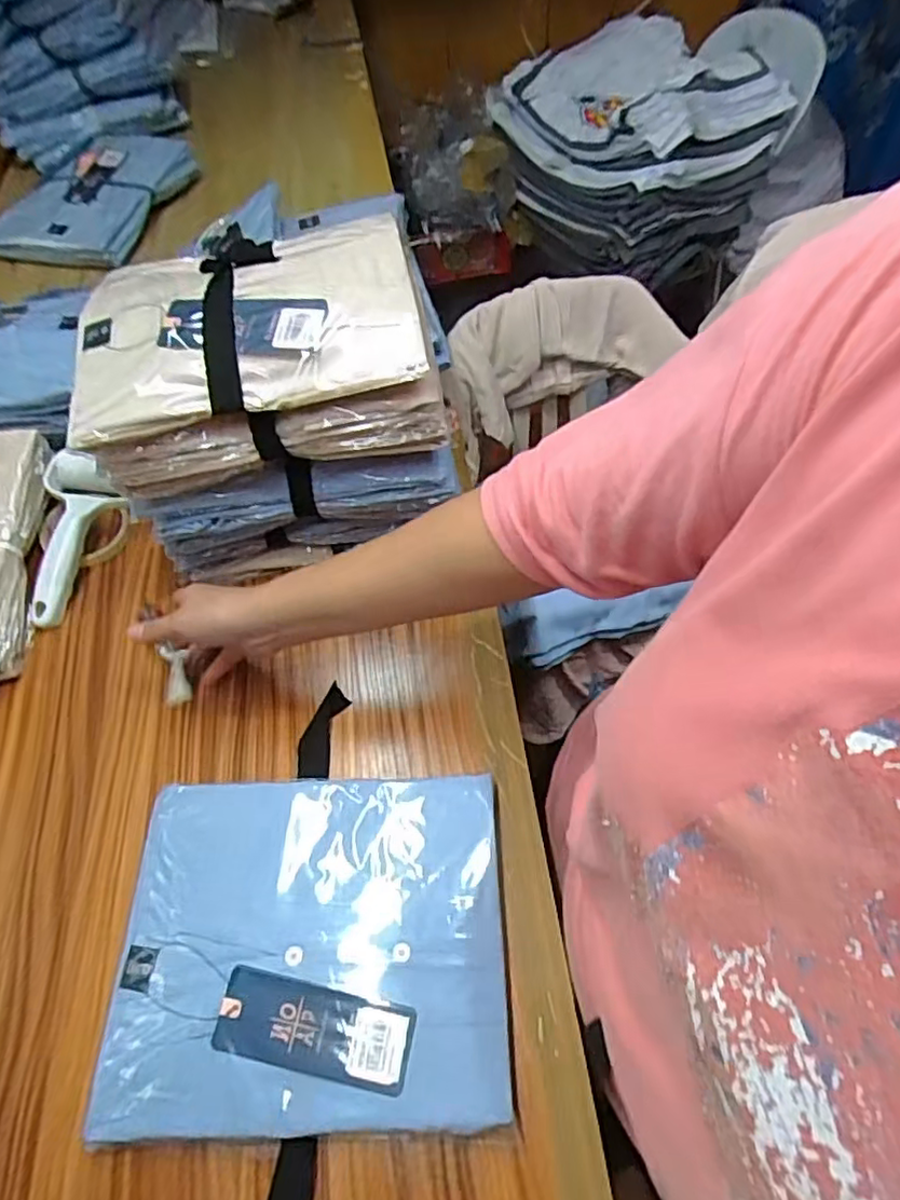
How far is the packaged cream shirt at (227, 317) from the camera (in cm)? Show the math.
Opposite edges: (74, 373), (421, 303)
Real span ≈ 26.4 cm
Apparent span = sqrt((421 - 74)^2 + (373 - 303)^2) = 354 px
Focal length ≈ 660 px
Depth = focal length * real span / apparent span = 660 * 26.4 / 354 = 49.2 cm
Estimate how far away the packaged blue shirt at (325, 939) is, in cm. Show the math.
Opposite edges: (95, 1062), (512, 1062)
Real span ≈ 28.0 cm
Apparent span = 512 - 95 = 417 px
Depth = focal length * real span / apparent span = 660 * 28.0 / 417 = 44.3 cm
